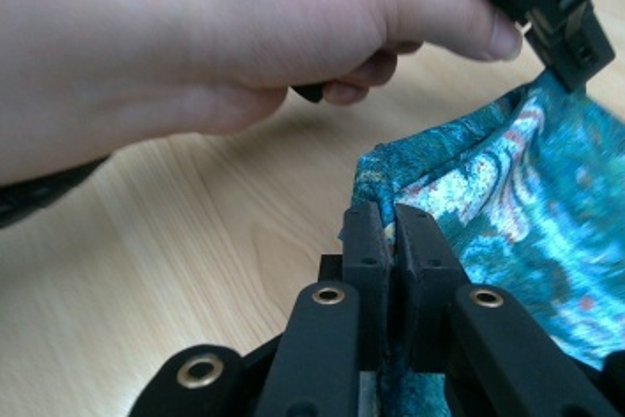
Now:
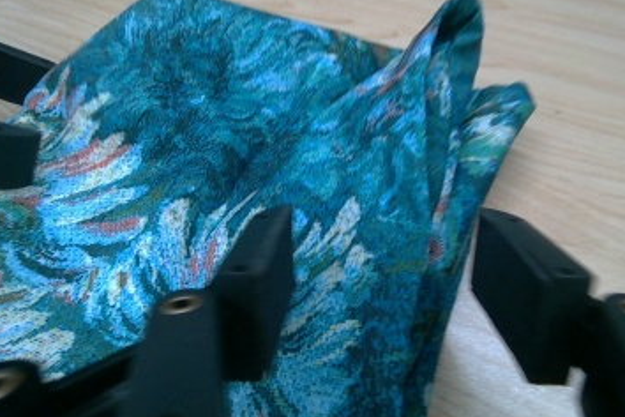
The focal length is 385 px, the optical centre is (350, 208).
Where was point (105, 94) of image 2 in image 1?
out of view
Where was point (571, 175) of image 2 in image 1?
out of view
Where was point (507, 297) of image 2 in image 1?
on the gripper
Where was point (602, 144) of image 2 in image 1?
out of view
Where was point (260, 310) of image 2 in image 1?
on the gripper
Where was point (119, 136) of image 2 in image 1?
out of view
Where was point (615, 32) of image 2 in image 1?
out of view
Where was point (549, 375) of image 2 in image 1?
on the gripper
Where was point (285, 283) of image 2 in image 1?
on the gripper
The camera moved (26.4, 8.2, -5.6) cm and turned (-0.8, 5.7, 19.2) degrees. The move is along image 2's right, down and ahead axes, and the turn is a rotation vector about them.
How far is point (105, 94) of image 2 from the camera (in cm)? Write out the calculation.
Match in image 1: out of view, so can't triangulate
Estimated depth ~ 15.3 cm
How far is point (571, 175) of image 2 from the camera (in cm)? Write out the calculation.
Match in image 1: out of view, so can't triangulate
Estimated depth ~ 16.2 cm
